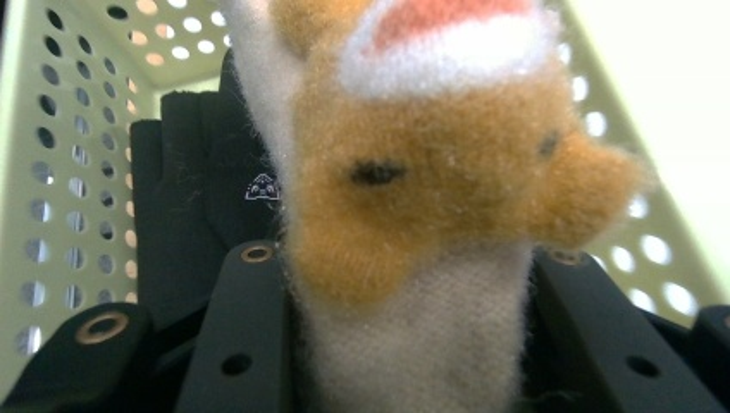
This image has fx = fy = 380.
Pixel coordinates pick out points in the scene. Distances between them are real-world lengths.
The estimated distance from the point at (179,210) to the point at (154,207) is 1.5 centimetres.
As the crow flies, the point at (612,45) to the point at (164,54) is 25.9 centimetres.
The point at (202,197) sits 16.6 centimetres from the camera.
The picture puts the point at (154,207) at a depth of 17.0 centimetres.
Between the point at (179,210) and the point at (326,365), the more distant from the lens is the point at (179,210).
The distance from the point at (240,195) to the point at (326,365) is 11.5 centimetres.
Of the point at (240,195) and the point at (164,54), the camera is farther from the point at (164,54).
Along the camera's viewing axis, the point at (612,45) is 21.8 centimetres out.
